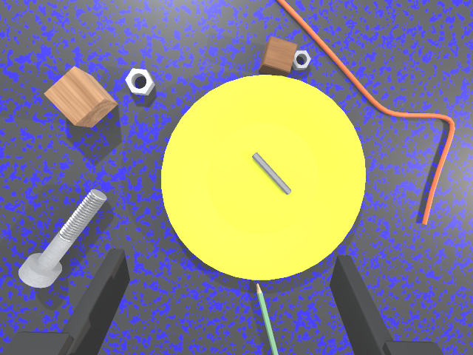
1. Depth of the driver bit at (271, 173) from the viewer? In metres, please.
0.333 metres
2. How far should the end effector advance along its axis to be level with the plate at (244, 197)? In metres, please.
0.194 metres
3. How far the fingers are from the nut at (305, 58)? In metres, please.
0.277 metres
4. What lateral and vertical jog brings the TCP onto the line toward the nut at (133, 78)? In metres, please.
Left 0.113 metres / up 0.055 metres
5. How far to the left or right of where the gripper is pointing is the driver bit at (271, 173)? In metres, please.
Right 0.044 metres
6. Sideways adjustment for the block at (80, 97)? In metres, please.
Left 0.154 metres
